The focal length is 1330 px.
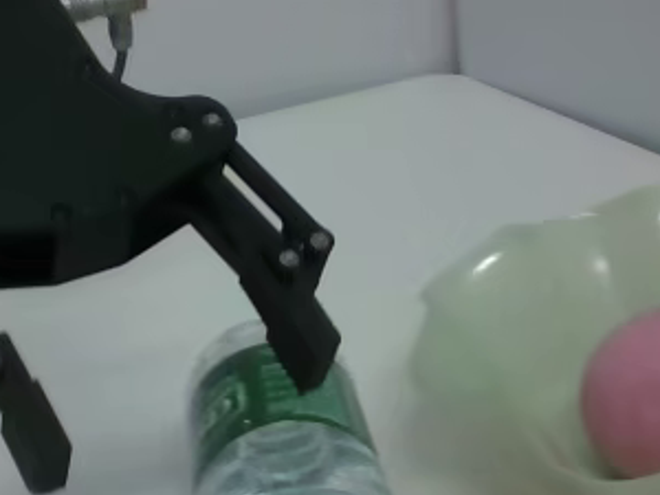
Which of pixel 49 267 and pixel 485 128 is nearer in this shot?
pixel 49 267

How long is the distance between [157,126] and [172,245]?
376mm

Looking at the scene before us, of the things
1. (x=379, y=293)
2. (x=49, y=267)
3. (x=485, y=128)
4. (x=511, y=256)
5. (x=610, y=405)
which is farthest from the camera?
(x=485, y=128)

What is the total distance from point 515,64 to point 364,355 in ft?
1.18

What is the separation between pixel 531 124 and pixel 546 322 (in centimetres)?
31.7

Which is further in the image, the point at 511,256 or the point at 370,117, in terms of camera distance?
the point at 370,117

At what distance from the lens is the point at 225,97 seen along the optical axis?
2.939 ft

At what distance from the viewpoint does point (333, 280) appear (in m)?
0.63

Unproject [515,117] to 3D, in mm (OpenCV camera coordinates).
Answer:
(113, -79, 828)

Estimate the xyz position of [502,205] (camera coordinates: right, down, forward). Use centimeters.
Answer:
(8.9, -2.1, 69.8)

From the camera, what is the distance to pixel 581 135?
0.78 metres

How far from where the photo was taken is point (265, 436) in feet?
1.27

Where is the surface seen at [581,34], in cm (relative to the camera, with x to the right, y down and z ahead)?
(14.6, -12.3, 79.3)

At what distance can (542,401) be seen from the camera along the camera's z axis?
0.49 metres

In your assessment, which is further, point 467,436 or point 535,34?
point 535,34

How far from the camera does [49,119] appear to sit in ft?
1.03

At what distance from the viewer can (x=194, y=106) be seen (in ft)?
1.07

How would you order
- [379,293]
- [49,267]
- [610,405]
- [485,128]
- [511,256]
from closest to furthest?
[49,267], [610,405], [511,256], [379,293], [485,128]

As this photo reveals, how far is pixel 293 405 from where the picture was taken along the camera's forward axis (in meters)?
0.40

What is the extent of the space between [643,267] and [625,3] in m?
0.26

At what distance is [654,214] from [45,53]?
0.950 feet

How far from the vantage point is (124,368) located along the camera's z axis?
57.2 cm

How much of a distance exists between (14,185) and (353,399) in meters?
0.16
